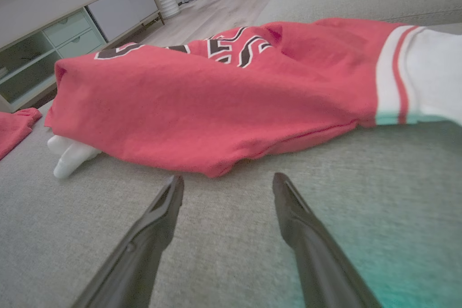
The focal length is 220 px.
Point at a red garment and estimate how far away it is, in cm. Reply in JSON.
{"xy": [263, 89], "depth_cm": 12.5}
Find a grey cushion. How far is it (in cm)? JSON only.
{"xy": [418, 4], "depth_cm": 31.7}
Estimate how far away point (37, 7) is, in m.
1.746
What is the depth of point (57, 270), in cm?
13.0
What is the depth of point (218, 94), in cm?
13.2
